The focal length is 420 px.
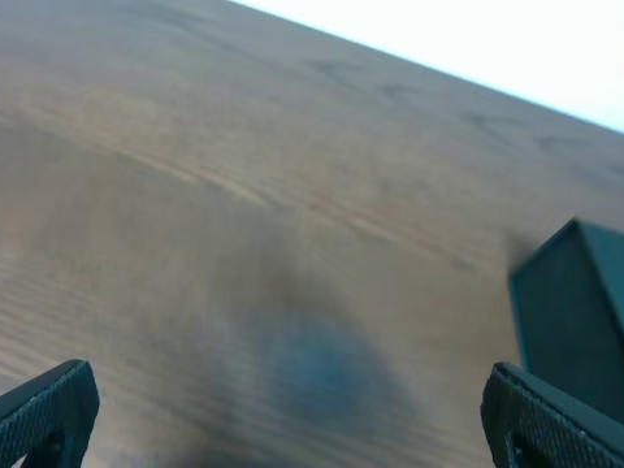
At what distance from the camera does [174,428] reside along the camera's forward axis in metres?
0.229

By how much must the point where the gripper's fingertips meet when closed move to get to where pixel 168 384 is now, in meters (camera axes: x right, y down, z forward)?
(-0.077, 0.054, 0.147)

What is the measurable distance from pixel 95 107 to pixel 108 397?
0.263 metres

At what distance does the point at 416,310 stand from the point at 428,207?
118 millimetres

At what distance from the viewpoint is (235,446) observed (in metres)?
0.232

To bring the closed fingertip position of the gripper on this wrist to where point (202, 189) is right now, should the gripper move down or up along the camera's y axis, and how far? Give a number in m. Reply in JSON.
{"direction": "up", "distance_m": 0.071}

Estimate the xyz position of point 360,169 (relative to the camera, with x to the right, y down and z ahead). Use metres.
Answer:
(0.046, -0.062, 0.413)

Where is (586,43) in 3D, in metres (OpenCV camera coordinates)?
(0.356, -0.247, 0.566)

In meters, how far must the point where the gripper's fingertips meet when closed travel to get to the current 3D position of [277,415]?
0.171

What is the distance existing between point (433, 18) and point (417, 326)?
44.1cm

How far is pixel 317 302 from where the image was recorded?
305mm

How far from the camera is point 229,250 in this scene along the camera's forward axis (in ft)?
1.027

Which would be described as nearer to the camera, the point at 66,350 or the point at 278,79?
the point at 66,350

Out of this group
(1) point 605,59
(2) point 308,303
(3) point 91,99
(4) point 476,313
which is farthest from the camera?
(1) point 605,59

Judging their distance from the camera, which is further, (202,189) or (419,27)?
(419,27)

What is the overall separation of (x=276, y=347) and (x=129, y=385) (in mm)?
91

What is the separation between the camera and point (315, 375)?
271 mm

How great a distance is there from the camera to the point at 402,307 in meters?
0.324

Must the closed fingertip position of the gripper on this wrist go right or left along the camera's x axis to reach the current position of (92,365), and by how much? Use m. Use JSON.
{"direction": "left", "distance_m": 0.120}

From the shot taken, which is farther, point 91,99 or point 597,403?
point 91,99

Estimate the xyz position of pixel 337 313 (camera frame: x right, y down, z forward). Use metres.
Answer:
(0.018, 0.057, 0.304)

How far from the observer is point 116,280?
273mm

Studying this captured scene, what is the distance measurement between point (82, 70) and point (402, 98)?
35.5 cm

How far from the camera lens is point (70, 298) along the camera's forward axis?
0.256 metres

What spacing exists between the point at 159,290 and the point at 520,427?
0.241 metres

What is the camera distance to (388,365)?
28.9 centimetres

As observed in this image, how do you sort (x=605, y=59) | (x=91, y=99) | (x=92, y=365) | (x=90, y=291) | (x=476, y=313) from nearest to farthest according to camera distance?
1. (x=92, y=365)
2. (x=90, y=291)
3. (x=476, y=313)
4. (x=91, y=99)
5. (x=605, y=59)
